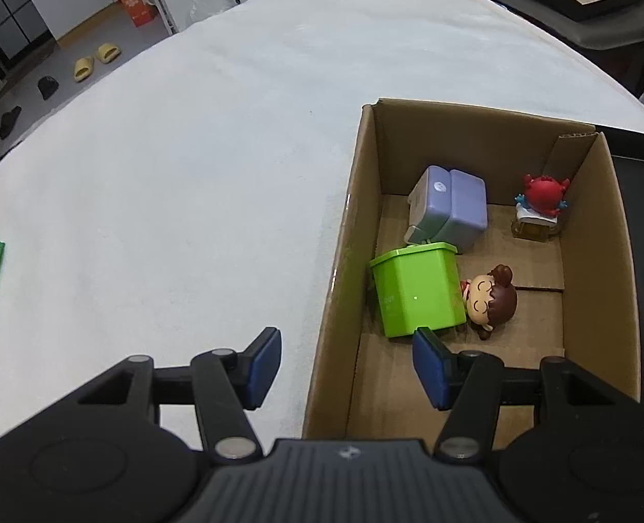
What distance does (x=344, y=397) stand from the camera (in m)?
0.199

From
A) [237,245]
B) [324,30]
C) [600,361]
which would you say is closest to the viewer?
[600,361]

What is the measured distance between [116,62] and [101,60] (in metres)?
0.136

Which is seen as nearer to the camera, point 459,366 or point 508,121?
point 459,366

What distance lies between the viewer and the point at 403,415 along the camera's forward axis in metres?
0.213

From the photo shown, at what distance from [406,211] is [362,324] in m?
0.089

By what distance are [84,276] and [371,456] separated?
1.177 feet

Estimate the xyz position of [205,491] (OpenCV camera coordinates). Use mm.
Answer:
(-19, 36, 50)

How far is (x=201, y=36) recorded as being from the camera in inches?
18.95

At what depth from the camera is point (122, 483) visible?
0.159ft

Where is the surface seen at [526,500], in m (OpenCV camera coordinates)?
(0.030, 0.037, 0.044)

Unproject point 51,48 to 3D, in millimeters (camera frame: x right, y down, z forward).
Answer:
(-1883, -1402, 1819)

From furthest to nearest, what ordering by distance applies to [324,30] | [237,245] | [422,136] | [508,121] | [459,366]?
[324,30]
[237,245]
[422,136]
[508,121]
[459,366]

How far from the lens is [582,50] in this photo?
1.218ft

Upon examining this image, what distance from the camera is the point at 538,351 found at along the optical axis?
209 mm

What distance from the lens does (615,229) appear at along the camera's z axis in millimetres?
154

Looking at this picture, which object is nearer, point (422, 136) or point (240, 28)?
point (422, 136)

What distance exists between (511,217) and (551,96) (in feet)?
0.554

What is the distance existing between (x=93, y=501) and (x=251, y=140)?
345mm

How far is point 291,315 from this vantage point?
26.4 centimetres

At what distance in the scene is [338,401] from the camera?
0.607 feet

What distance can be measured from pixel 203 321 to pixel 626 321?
27.0cm

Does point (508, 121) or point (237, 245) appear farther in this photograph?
point (237, 245)
